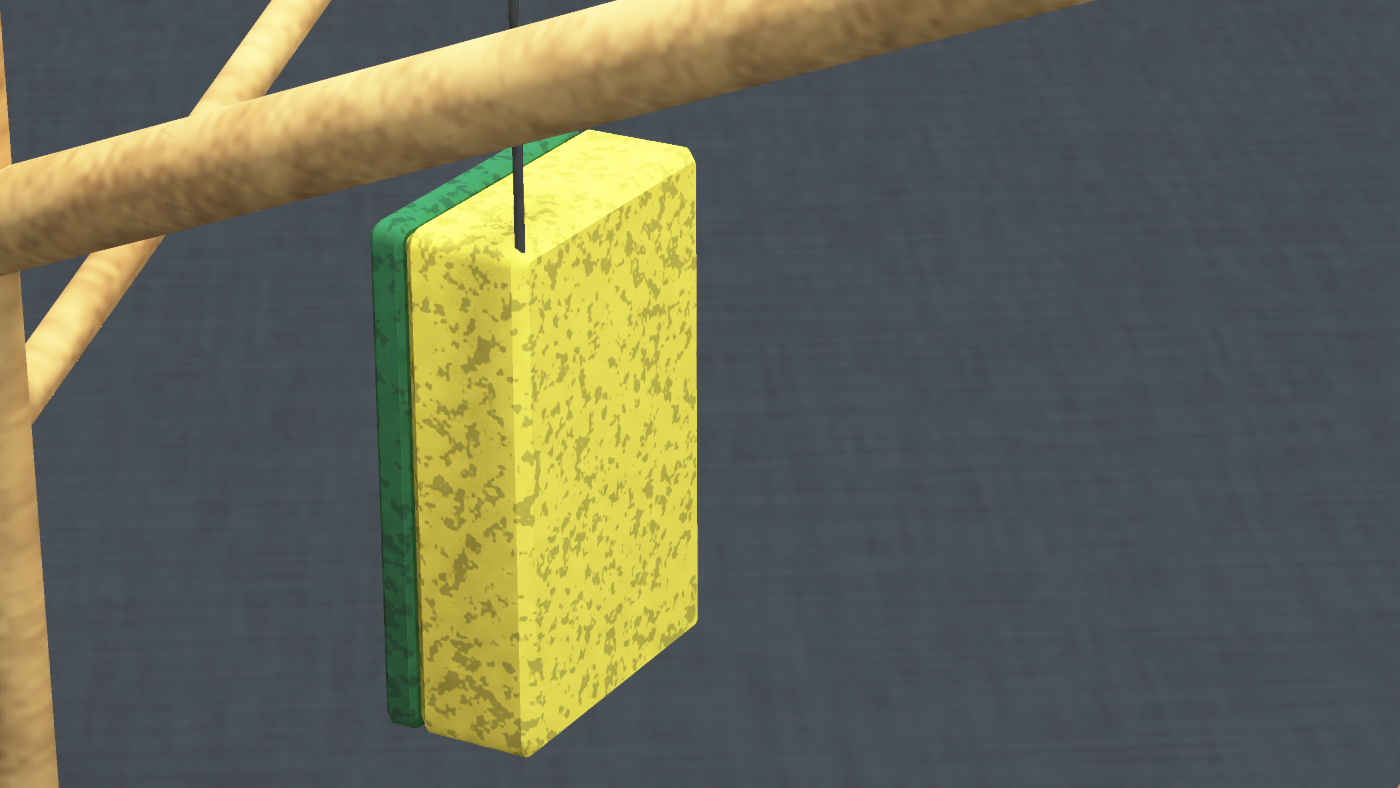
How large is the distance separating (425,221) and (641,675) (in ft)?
0.72

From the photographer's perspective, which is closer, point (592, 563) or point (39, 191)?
point (39, 191)

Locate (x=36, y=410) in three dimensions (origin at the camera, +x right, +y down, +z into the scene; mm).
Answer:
(-84, 2, 536)

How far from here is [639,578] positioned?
2.293ft

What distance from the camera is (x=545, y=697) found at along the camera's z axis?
0.68 m

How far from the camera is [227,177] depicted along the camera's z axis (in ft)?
1.61

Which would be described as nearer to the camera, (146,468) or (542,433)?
(542,433)

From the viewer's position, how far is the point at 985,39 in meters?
1.23

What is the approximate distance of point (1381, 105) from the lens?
3.857 feet

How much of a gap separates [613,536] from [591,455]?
0.02 m

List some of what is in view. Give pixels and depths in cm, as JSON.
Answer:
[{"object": "sponge", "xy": [536, 435], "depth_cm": 65.8}]

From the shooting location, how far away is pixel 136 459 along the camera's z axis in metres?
0.96

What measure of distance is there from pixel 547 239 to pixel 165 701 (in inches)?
9.11

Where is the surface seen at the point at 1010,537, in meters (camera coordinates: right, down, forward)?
(0.068, 0.031, 0.918)

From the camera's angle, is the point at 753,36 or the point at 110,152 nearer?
the point at 753,36

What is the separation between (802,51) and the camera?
1.474 feet

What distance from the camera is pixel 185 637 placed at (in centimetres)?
87.6

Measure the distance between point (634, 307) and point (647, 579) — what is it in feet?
0.16
